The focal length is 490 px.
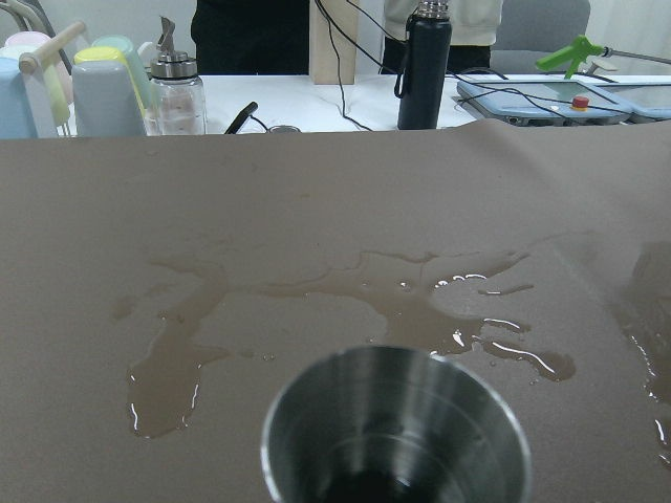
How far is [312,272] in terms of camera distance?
1.072 ft

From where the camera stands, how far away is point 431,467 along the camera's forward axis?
4.36 inches

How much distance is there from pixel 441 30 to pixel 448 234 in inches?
20.81

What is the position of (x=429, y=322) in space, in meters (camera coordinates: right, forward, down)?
(0.056, 0.291, 0.040)

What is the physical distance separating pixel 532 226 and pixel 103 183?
0.362m

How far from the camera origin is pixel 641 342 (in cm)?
28.5

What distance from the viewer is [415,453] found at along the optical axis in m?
0.114

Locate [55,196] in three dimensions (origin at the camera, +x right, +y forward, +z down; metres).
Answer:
(-0.230, 0.398, -0.047)

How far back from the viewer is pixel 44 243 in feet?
1.115

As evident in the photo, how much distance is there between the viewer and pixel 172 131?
1.857 feet

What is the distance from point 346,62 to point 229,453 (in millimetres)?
1028

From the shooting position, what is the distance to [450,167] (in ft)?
1.597

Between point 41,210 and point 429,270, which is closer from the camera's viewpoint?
point 429,270

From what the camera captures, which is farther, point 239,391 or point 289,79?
point 289,79

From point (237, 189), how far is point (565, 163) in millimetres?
339

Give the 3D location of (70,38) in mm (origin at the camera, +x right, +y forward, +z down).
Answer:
(-331, 606, -270)

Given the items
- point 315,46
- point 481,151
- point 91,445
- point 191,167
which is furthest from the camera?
point 315,46

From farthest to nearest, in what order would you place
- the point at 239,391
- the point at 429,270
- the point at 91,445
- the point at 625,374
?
the point at 429,270, the point at 625,374, the point at 239,391, the point at 91,445

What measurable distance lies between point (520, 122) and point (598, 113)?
15.4cm

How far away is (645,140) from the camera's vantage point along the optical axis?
582mm

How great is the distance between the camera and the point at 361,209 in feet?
1.326

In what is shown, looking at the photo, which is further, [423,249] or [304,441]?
[423,249]

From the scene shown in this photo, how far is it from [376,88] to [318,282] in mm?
894
